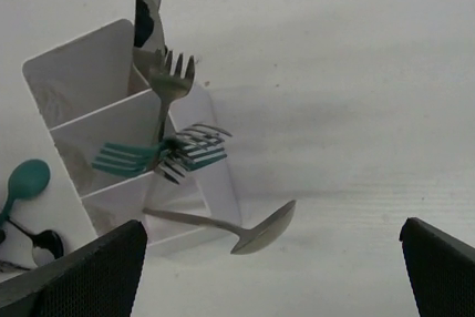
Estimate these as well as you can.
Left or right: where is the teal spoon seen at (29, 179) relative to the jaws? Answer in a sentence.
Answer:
The teal spoon seen at (29, 179) is positioned to the gripper's left.
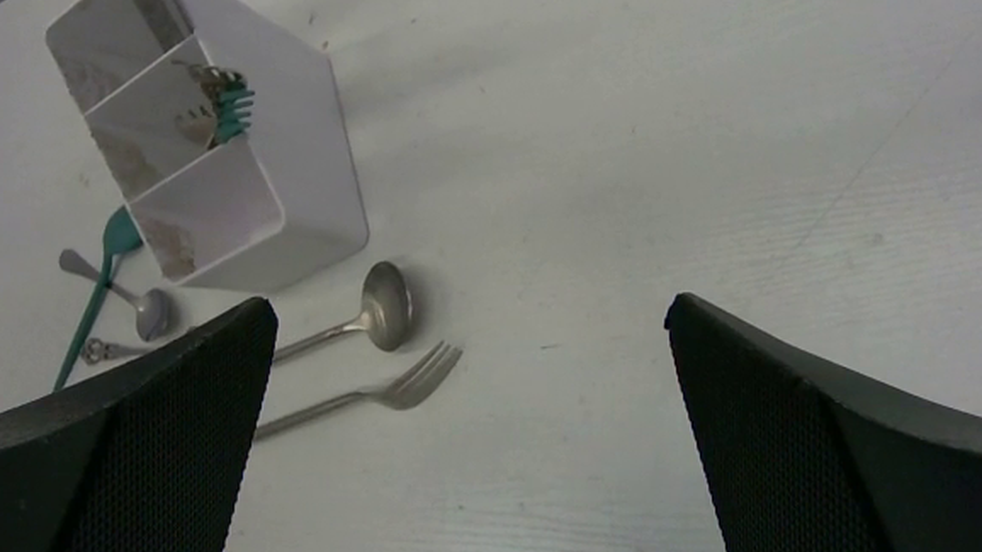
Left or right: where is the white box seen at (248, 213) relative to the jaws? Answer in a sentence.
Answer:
The white box seen at (248, 213) is positioned to the gripper's left.
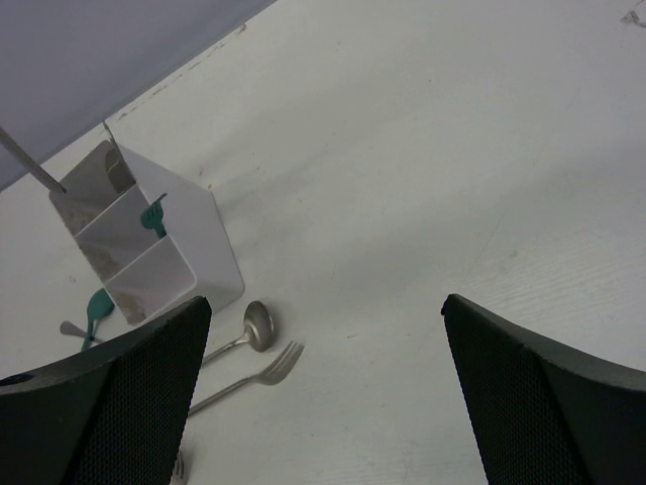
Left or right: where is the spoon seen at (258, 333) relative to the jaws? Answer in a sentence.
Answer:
The spoon seen at (258, 333) is positioned to the gripper's left.
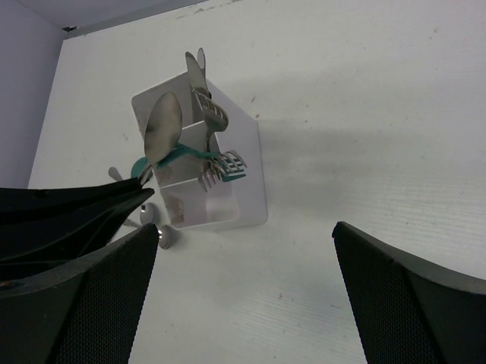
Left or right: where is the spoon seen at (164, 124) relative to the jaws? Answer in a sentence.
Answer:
The spoon seen at (164, 124) is positioned to the gripper's left.
